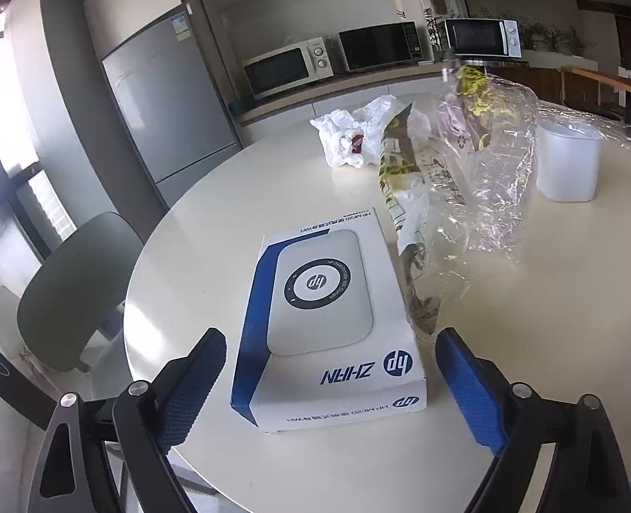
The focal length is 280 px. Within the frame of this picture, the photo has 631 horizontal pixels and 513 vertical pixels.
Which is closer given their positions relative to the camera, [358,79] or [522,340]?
[522,340]

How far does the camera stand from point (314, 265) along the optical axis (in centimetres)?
15.5

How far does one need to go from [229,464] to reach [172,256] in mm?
247

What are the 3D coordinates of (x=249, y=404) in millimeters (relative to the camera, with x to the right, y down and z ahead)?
(-28, 60, 102)

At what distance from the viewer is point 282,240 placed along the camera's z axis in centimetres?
18.3

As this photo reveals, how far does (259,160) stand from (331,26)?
1597 millimetres

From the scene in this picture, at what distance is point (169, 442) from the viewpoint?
0.061 metres

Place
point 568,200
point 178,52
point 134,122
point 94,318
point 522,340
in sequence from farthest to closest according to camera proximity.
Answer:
point 134,122, point 178,52, point 94,318, point 568,200, point 522,340

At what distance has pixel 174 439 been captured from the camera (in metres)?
0.064

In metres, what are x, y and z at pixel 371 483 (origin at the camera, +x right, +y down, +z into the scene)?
(0.021, 0.092, 0.085)

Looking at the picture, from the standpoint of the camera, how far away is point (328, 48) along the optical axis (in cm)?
128.7

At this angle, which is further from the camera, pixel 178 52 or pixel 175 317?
pixel 178 52

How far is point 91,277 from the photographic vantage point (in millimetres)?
648

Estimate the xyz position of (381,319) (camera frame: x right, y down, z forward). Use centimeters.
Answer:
(2.8, 2.7, 11.6)

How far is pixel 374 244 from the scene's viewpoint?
0.501 ft

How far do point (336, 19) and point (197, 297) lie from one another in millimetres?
1941

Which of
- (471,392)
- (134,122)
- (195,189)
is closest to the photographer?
(471,392)

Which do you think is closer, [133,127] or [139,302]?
[139,302]

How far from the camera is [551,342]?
0.099 meters

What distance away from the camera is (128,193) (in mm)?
1247

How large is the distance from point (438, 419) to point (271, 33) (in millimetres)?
1992

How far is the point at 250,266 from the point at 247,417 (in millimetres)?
142

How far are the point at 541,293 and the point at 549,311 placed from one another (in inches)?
0.52
